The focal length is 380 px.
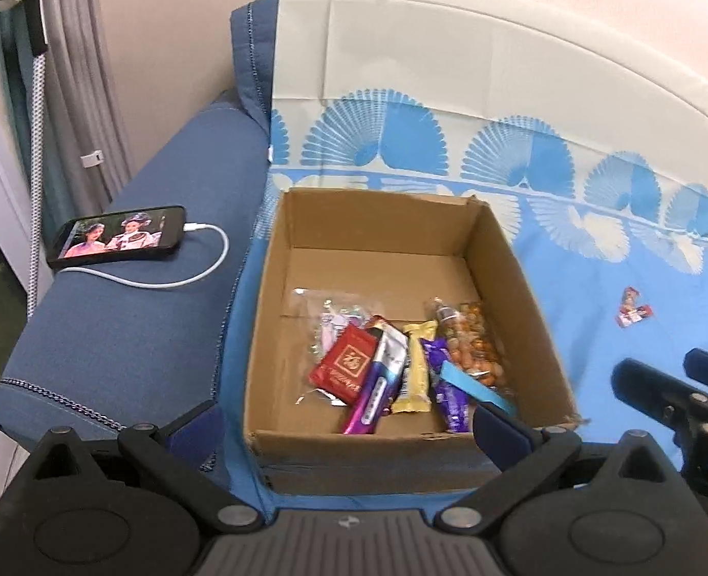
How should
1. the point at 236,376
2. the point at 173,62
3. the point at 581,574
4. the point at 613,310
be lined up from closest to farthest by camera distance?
the point at 581,574, the point at 236,376, the point at 613,310, the point at 173,62

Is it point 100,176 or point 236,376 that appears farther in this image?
point 100,176

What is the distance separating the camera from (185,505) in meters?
0.059

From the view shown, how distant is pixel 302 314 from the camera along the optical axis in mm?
462

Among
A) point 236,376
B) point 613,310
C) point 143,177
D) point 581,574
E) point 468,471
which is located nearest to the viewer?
point 581,574

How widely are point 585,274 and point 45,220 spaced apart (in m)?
1.144

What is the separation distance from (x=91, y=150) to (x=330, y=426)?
0.760 metres

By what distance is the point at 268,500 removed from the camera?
1.079ft

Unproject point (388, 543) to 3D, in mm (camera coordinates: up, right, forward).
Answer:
(-41, 6, 51)

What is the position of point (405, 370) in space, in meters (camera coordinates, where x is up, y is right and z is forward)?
(-0.088, 0.055, 0.402)

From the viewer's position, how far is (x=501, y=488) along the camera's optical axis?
66 millimetres

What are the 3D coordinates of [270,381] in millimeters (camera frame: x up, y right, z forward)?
(-93, -84, 370)

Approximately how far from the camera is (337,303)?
1.567ft

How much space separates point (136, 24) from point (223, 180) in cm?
65.1

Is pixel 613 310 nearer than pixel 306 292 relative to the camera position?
No

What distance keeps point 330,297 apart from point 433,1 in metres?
0.584

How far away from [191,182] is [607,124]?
82.8cm

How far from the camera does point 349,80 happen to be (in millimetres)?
626

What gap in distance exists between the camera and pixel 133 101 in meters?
0.821

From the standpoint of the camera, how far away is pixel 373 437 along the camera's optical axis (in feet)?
0.865

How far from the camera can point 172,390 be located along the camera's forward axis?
11.98 inches

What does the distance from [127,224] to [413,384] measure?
35.6cm

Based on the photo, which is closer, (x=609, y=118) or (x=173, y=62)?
(x=609, y=118)
